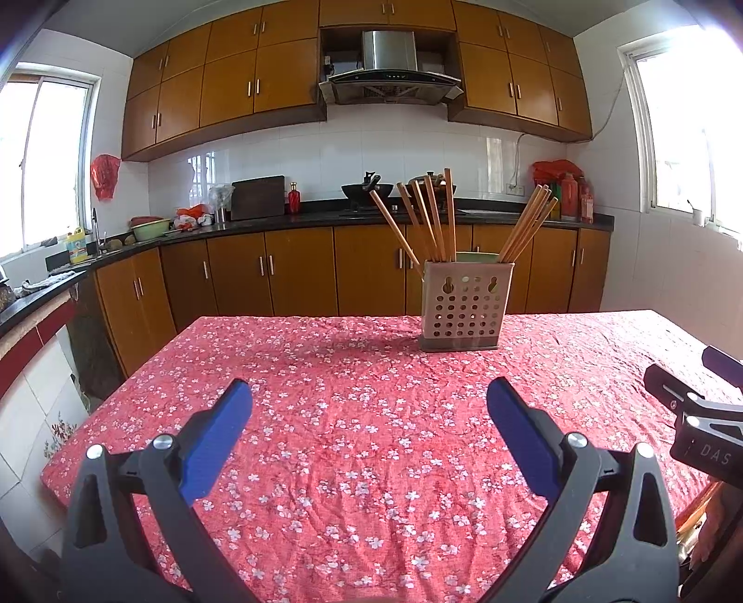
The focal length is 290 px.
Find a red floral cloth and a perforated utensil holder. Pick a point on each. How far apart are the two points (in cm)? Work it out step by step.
Red floral cloth: pixel (370, 474), depth ≈ 23.1 cm
Perforated utensil holder: pixel (465, 294), depth ≈ 40.4 cm
Offset across the image ≈ 22.2 cm
Depth offset = 40.4 − 23.1 = 17.3 cm
Total distance = √(offset across the image² + depth offset²) = √(22.2² + 17.3²) = 28.1 cm
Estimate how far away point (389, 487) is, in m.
0.215
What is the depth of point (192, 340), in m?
0.474
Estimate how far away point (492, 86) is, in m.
1.360
